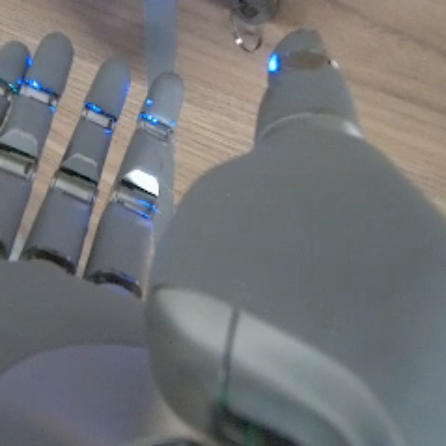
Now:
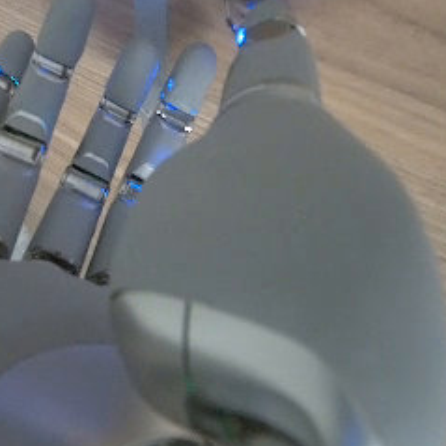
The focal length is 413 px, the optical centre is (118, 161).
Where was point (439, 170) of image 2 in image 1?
[428, 165]
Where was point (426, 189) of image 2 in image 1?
[418, 183]
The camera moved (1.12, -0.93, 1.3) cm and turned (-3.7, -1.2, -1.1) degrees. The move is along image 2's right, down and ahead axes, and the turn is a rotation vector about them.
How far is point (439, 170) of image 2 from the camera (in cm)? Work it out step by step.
In image 1: (428, 165)
Lens distortion: small
Corrected for the turn = (428, 165) rotated by (3.7, 1.2, 1.1) degrees = (442, 144)
Shift in y = 144 - 170 = -26 px
Pixels from centre = 144 - 161 = -17 px
Depth = (focal length * move down - pixels from centre * move ahead) / shift = (413 * (-0.93) - (-17) * 1.3) / (-26) = (-384.09 - (-22.1)) / (-26) = -361.99 / (-26) = 13.9 cm
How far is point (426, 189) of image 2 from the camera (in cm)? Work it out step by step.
In image 1: (418, 183)
Lens distortion: small
Corrected for the turn = (418, 183) rotated by (3.7, 1.2, 1.1) degrees = (431, 162)
Shift in y = 162 - 189 = -27 px
Pixels from centre = 162 - 161 = 1 px
Depth = (focal length * move down - pixels from centre * move ahead) / shift = (413 * (-0.93) - 1 * 1.3) / (-27) = (-384.09 - 1.3) / (-27) = -385.39 / (-27) = 14.3 cm
